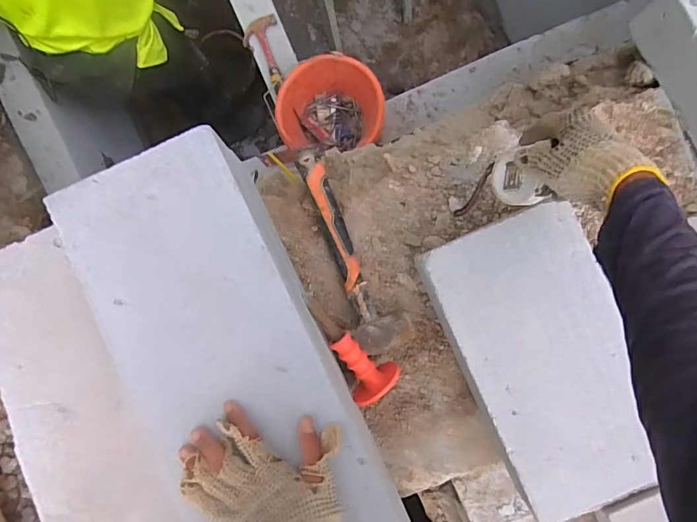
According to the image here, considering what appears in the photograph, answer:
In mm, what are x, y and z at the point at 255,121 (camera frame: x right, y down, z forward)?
(-445, -663, 2200)

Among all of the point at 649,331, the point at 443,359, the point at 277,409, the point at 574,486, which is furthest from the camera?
the point at 443,359

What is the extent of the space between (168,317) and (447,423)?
0.43m

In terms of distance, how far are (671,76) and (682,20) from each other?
0.08 metres

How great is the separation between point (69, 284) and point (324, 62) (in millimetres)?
767

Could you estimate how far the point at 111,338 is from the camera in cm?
51.1

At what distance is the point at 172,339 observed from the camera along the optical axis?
504mm

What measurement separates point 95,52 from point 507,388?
1280 mm

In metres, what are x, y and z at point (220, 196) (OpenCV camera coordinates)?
(-0.140, -0.070, 0.503)

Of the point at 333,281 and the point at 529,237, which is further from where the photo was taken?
the point at 333,281

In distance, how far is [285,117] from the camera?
1.10 metres

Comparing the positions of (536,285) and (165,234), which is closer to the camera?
(165,234)

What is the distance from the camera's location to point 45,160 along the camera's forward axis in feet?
4.22

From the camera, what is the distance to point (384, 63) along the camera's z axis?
2.20 metres

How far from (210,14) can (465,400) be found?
232.5 cm

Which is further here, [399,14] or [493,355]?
[399,14]

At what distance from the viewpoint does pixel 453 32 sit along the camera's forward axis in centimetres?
219.2

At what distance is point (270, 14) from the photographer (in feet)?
4.05

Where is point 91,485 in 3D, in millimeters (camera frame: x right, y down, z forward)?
(-331, 290, 595)

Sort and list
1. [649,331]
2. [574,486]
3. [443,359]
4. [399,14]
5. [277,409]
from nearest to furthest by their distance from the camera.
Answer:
[649,331]
[277,409]
[574,486]
[443,359]
[399,14]

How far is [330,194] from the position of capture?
69.1 centimetres

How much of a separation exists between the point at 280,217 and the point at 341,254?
0.13 m

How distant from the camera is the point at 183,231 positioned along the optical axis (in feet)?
1.64
